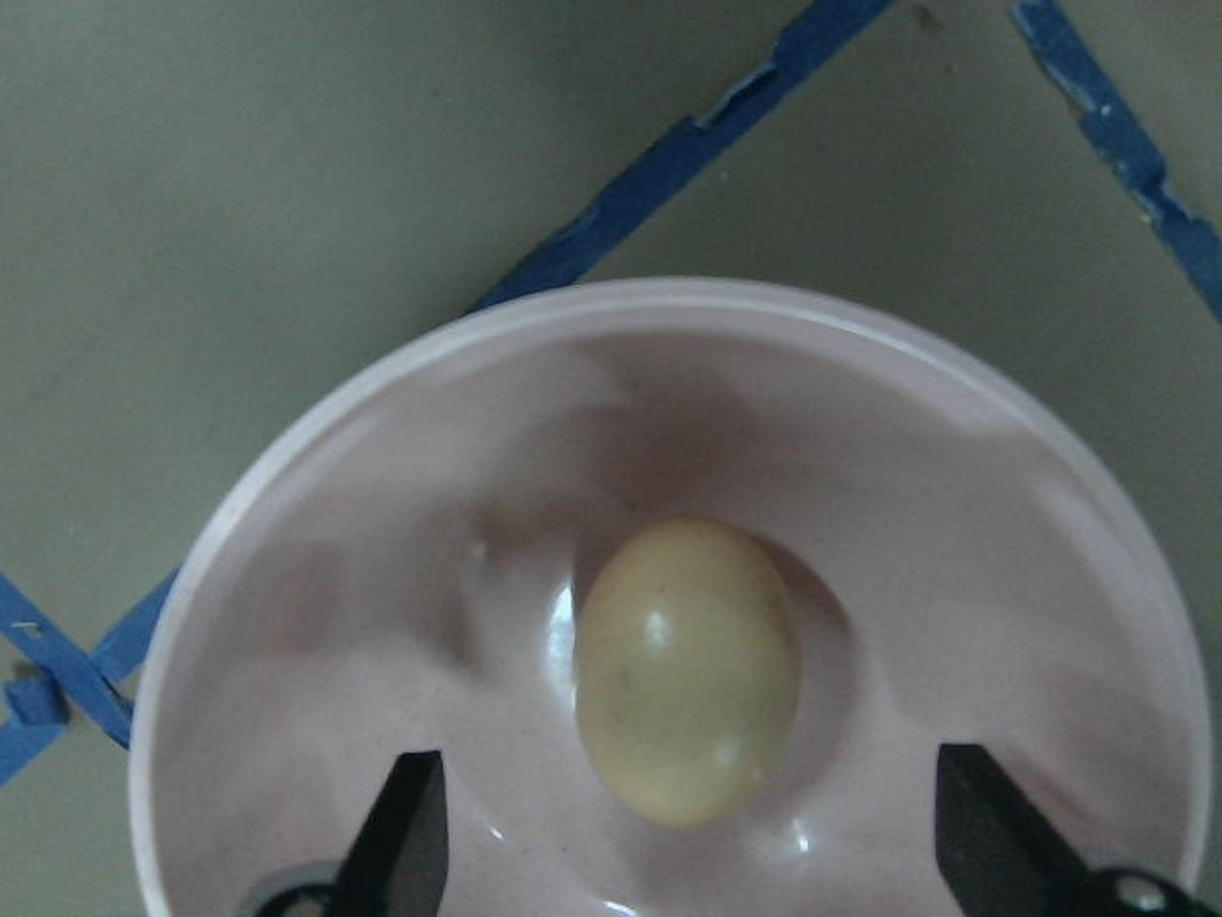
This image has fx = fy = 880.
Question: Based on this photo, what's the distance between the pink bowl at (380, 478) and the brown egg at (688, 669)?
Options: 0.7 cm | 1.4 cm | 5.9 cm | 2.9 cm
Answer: 5.9 cm

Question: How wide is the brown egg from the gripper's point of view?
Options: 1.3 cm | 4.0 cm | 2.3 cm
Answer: 4.0 cm

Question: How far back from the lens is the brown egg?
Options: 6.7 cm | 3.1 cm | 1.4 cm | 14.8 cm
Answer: 14.8 cm

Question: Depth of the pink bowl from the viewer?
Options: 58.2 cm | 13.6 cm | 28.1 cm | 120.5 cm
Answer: 13.6 cm

